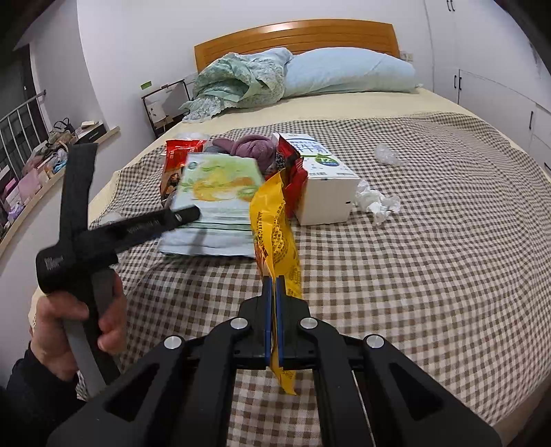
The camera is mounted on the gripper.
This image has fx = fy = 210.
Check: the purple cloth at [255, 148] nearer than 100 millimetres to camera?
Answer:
nope
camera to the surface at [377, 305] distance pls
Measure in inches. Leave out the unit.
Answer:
6.9
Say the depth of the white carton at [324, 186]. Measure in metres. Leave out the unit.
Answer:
0.240
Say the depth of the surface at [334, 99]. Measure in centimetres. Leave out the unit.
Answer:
83.6
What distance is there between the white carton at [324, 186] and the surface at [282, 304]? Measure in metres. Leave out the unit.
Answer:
0.174
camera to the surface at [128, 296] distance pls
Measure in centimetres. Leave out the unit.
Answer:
22.5
